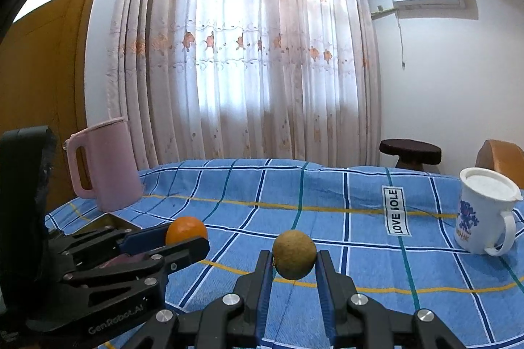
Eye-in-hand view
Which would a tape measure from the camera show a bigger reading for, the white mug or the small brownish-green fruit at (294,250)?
the white mug
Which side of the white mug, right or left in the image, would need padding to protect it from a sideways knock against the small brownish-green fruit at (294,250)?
left
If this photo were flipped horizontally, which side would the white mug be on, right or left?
left
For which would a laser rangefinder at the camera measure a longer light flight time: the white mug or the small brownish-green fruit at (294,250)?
the white mug
